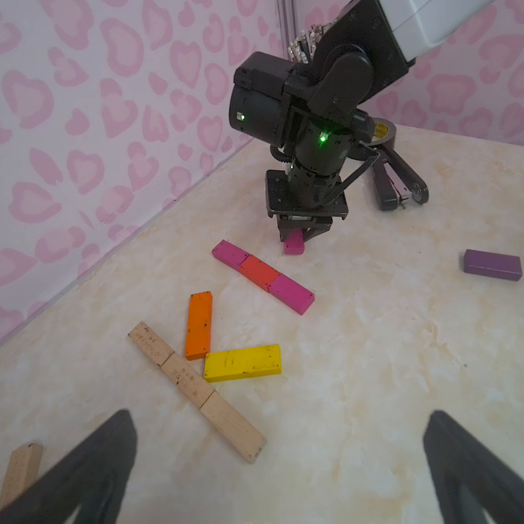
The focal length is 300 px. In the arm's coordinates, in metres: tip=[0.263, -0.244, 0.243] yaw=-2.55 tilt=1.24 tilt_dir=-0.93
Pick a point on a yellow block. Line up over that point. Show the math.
Yellow block: pixel (248, 362)
Where the gripper would land: (322, 511)
Gap right in the picture ~ -0.073 m
Gap up in the picture ~ 0.128 m
Picture right, in the arm's axes = (cos(yaw), sin(yaw)) = (cos(-2.55), sin(-2.55)) = (-0.830, -0.558)
Picture up, in the arm's axes = (-sin(yaw), cos(yaw)) = (0.558, -0.830)
Move = gap right * picture right + gap up * picture up = -0.073 * (-0.830, -0.558) + 0.128 * (0.558, -0.830) = (0.132, -0.066) m
Goal = tip + move = (0.263, -0.244) + (0.132, -0.066) = (0.395, -0.310) m
Length of the move = sqrt(0.132**2 + (-0.066)**2) = 0.148 m
Lined up before the move (within 0.02 m)? 0.148 >= 0.02, so no
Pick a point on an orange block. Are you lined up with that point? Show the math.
Orange block: pixel (198, 341)
Where the gripper would land: (322, 511)
Gap right in the picture ~ -0.141 m
Gap up in the picture ~ 0.160 m
Picture right, in the arm's axes = (cos(yaw), sin(yaw)) = (cos(-2.55), sin(-2.55)) = (-0.830, -0.558)
Picture up, in the arm's axes = (-sin(yaw), cos(yaw)) = (0.558, -0.830)
Move = gap right * picture right + gap up * picture up = -0.141 * (-0.830, -0.558) + 0.160 * (0.558, -0.830) = (0.206, -0.054) m
Goal = tip + move = (0.263, -0.244) + (0.206, -0.054) = (0.469, -0.298) m
Length of the move = sqrt(0.206**2 + (-0.054)**2) = 0.213 m
Lined up (within 0.02 m)? 0.213 >= 0.02, so no
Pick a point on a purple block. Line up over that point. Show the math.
Purple block: pixel (488, 264)
Where the gripper would land: (322, 511)
Gap right in the picture ~ 0.233 m
Gap up in the picture ~ 0.223 m
Picture right, in the arm's axes = (cos(yaw), sin(yaw)) = (cos(-2.55), sin(-2.55)) = (-0.830, -0.558)
Picture up, in the arm's axes = (-sin(yaw), cos(yaw)) = (0.558, -0.830)
Move = gap right * picture right + gap up * picture up = 0.233 * (-0.830, -0.558) + 0.223 * (0.558, -0.830) = (-0.069, -0.315) m
Goal = tip + move = (0.263, -0.244) + (-0.069, -0.315) = (0.194, -0.559) m
Length of the move = sqrt((-0.069)**2 + (-0.315)**2) = 0.322 m
Lined up before the move (within 0.02 m)? 0.322 >= 0.02, so no
